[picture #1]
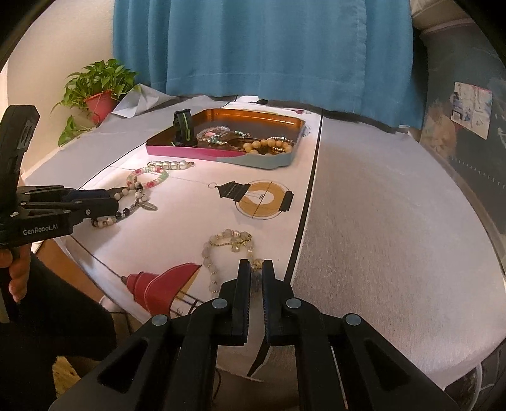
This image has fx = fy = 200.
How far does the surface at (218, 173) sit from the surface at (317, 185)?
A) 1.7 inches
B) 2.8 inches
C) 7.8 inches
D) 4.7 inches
D) 4.7 inches
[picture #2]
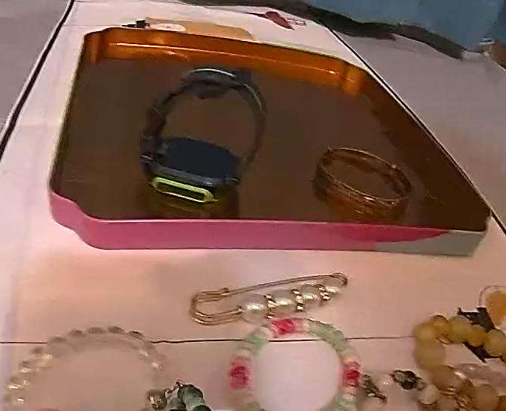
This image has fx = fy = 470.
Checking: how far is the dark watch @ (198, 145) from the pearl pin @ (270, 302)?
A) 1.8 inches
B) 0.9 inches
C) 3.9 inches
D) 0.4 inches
C) 3.9 inches
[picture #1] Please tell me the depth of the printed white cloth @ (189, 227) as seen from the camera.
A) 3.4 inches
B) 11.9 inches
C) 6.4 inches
C) 6.4 inches
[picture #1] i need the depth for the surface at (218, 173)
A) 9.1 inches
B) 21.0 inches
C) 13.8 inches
A) 9.1 inches
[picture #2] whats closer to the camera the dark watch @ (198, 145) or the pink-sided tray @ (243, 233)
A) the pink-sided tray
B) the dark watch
A) the pink-sided tray
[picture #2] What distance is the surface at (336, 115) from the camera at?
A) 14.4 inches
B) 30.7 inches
A) 14.4 inches
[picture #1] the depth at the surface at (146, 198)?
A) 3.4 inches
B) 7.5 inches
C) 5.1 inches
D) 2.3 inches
B) 7.5 inches
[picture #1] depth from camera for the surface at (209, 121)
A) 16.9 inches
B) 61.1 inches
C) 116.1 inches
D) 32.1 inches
A) 16.9 inches
